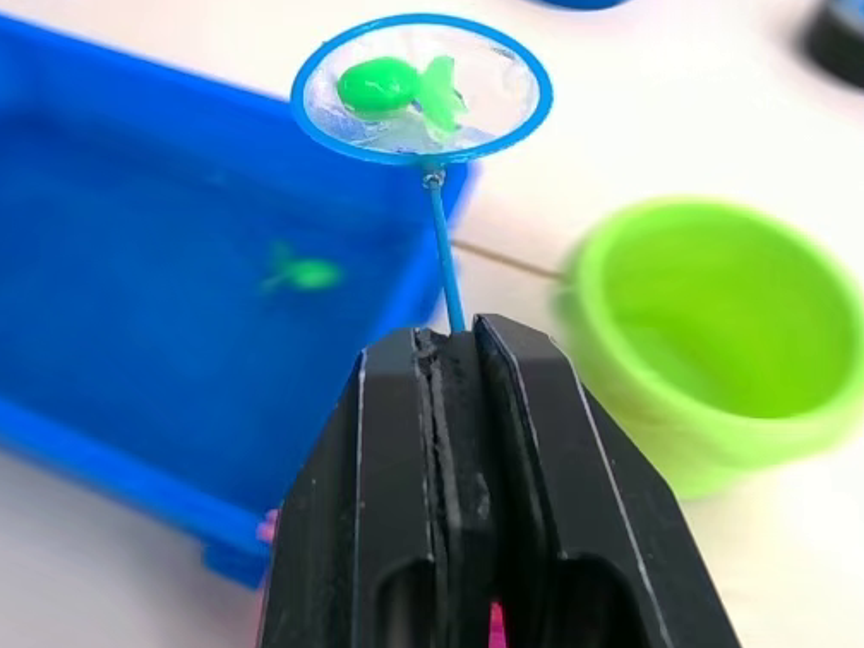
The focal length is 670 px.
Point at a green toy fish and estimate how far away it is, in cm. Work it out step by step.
Pixel: (379, 86)
Endpoints: (340, 97), (456, 93)
Size in the image = sqrt((456 - 340)**2 + (97 - 93)**2) = 116 px
Real size ~ 3.6 cm
Distance = focal length * real size / size in the image = 670 * 3.6 / 116 = 20.8 cm
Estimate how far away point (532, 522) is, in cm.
6.1
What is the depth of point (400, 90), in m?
0.204
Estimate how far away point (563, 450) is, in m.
0.064
